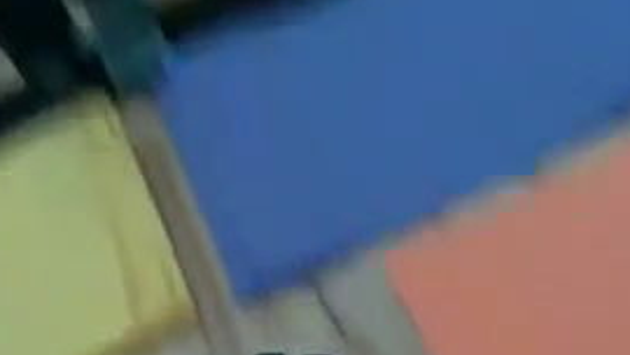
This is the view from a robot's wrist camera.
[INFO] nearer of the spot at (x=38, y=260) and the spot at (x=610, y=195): spot at (x=610, y=195)
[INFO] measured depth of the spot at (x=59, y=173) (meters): 0.535
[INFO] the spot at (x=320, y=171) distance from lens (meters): 0.473
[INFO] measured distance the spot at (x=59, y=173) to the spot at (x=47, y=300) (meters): 0.113
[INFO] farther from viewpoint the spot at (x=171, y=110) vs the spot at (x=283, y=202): spot at (x=171, y=110)
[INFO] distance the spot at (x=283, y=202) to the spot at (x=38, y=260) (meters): 0.167
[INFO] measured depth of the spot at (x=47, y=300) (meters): 0.455
